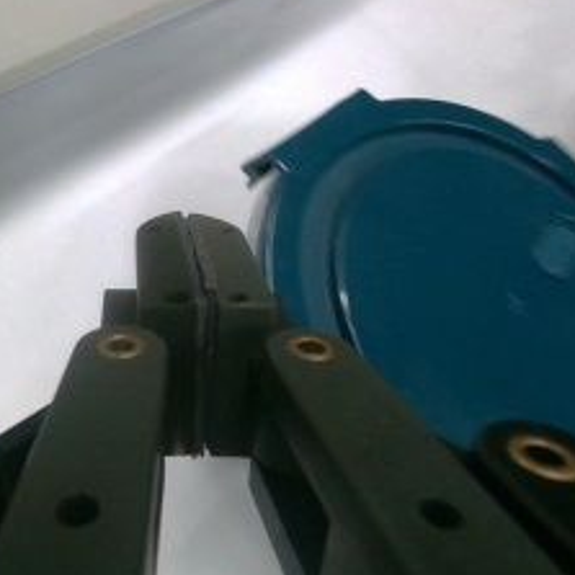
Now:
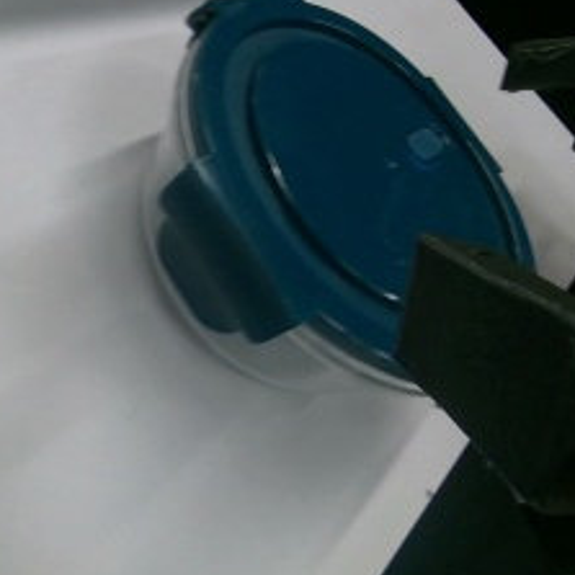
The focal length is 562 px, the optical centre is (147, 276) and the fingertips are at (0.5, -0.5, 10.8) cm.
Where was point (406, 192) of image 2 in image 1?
[539, 332]
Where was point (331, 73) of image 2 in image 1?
[424, 195]
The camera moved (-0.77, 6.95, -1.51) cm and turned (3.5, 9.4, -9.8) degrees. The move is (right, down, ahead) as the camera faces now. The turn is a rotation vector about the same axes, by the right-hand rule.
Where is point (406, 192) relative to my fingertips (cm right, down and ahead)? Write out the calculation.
Same point in image 1: (539, 332)
Lens distortion: small
Without the rotation = (539, 332) rotated by (-3.5, -9.4, 9.8) degrees = (402, 414)
Parallax in y = 414 - 192 = 222 px
Pixels from centre = 414 - 276 = 138 px
Depth = (focal length * move down - pixels from centre * move ahead) / parallax = (562 * 6.95 - 138 * (-1.51)) / 222 = (3905.9 - (-208.38)) / 222 = 4114.28 / 222 = 18.5 cm
Right of the camera = (x - centre x) * depth / focal length = (406 - 147) * 18.5 / 562 = 8.5 cm
Down from the camera = (y - centre y) * depth / focal length = (192 - 276) * 18.5 / 562 = -2.8 cm
From the fingertips = (right, down, depth) - fingertips = (8.5, -2.8, 18.5) - (0.5, -0.5, 10.8) = (8.0, -2.3, 7.7) cm
Would closing now pinch that exact spot? no
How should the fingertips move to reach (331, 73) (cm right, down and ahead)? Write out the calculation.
Same point in image 1: (424, 195)
Lens distortion: small
Without the rotation = (424, 195) rotated by (-3.5, -9.4, 9.8) degrees = (323, 271)
Parallax in y = 271 - 73 = 198 px
Pixels from centre = 271 - 276 = -5 px
Depth = (focal length * move down - pixels from centre * move ahead) / parallax = (562 * 6.95 - (-5) * (-1.51)) / 198 = (3905.9 - 7.55) / 198 = 3898.35 / 198 = 19.7 cm
Right of the camera = (x - centre x) * depth / focal length = (331 - 147) * 19.7 / 562 = 6.4 cm
Down from the camera = (y - centre y) * depth / focal length = (73 - 276) * 19.7 / 562 = -7.1 cm
From the fingertips = (right, down, depth) - fingertips = (6.4, -7.1, 19.7) - (0.5, -0.5, 10.8) = (5.9, -6.6, 8.9) cm
Would closing now pinch that exact spot? no
